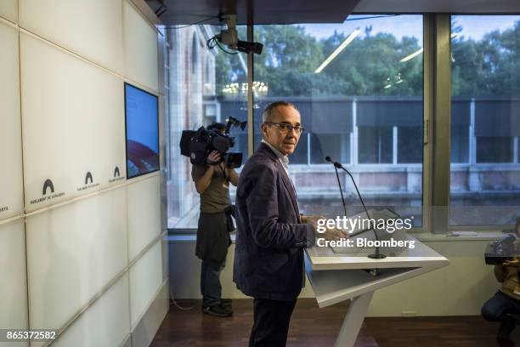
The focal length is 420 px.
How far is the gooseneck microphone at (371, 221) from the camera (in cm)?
156.5
